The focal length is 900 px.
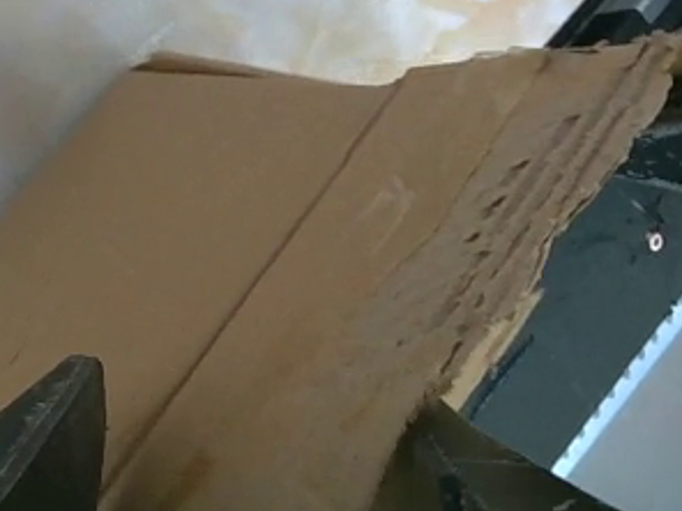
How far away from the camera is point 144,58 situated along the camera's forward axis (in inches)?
10.08

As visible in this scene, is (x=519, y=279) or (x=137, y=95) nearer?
(x=519, y=279)

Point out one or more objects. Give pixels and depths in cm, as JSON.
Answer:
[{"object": "cardboard panel", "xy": [236, 215], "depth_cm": 17.4}]

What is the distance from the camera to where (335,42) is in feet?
0.958

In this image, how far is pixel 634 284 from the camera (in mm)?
387

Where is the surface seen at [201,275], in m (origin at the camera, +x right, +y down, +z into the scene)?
(-0.026, 0.004, 0.167)

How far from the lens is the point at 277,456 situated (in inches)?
4.98

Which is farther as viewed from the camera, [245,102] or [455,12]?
[455,12]

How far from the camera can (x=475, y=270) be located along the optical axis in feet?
0.428

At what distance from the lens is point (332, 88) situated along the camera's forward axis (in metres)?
0.184

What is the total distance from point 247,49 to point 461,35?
85mm

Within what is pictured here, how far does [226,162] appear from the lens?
0.188m

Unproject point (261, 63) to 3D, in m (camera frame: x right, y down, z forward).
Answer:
(-0.025, -0.059, 0.278)

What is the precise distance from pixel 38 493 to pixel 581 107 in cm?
9.5

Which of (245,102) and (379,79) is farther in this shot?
(379,79)

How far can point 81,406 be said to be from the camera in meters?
0.122

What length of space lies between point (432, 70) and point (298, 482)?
0.271ft

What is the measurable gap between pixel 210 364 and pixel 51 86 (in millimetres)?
129
